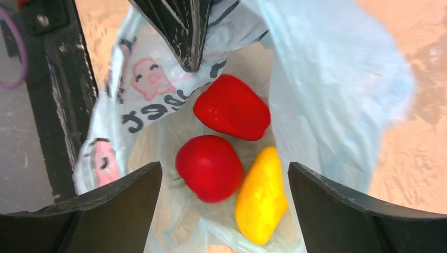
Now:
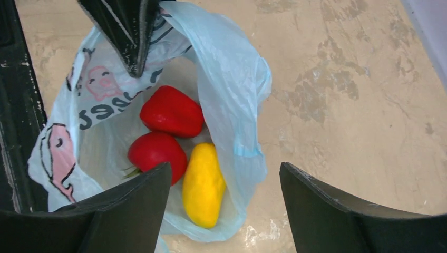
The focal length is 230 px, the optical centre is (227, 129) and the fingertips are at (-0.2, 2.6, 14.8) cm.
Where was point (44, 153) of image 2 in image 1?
[88, 173]
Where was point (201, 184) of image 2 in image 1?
[259, 197]
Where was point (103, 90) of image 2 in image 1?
[153, 87]
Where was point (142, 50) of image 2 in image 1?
[196, 37]
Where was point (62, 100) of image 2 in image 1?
[103, 109]
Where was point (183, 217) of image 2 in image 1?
[239, 233]
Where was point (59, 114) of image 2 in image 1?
[102, 127]
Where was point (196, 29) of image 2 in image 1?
[283, 3]
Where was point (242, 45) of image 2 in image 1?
[366, 29]
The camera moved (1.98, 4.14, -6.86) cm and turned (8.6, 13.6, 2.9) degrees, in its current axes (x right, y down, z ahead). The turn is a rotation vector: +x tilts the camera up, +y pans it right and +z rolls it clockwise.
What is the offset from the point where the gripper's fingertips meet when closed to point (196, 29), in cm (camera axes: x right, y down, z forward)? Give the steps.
In image 1: (283, 3)
Lens distortion: small
With the camera's turn undone = (283, 3) rotated by (-8.6, -13.6, -2.9) degrees = (220, 46)
Parallax in x = 220 − 196 = 24 px
Pixels from centre = 220 − 227 = -7 px
Depth = (focal length × move right − pixels from centre × move ahead) / parallax = (230 × 1.98 − (-7) × (-6.86)) / 24 = (455.4 − 48.02) / 24 = 407.38 / 24 = 17.0 cm
Right of the camera = (x − centre x) × depth / focal length = (196 − 227) × 17.0 / 230 = -2.3 cm
Down from the camera = (y − centre y) × depth / focal length = (29 − 129) × 17.0 / 230 = -7.4 cm
From the fingertips = (right, down, depth) − fingertips = (-2.3, -7.4, 17.0) − (-0.2, 2.6, 14.8) = (-2.1, -10.0, 2.2) cm
Between the fingers? no
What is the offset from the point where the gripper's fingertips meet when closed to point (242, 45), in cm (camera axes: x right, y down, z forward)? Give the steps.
In image 1: (366, 29)
Lens distortion: small
With the camera's turn undone = (366, 29) rotated by (-8.6, -13.6, -2.9) degrees = (291, 71)
Parallax in x = 291 − 242 = 49 px
Pixels from centre = 291 − 227 = 64 px
Depth = (focal length × move right − pixels from centre × move ahead) / parallax = (230 × 1.98 − 64 × (-6.86)) / 49 = (455.4 − (-439.04)) / 49 = 894.44 / 49 = 18.3 cm
Right of the camera = (x − centre x) × depth / focal length = (242 − 227) × 18.3 / 230 = 1.2 cm
Down from the camera = (y − centre y) × depth / focal length = (45 − 129) × 18.3 / 230 = -6.7 cm
From the fingertips = (right, down, depth) − fingertips = (1.2, -6.7, 18.3) − (-0.2, 2.6, 14.8) = (1.4, -9.3, 3.5) cm
Between the fingers? no
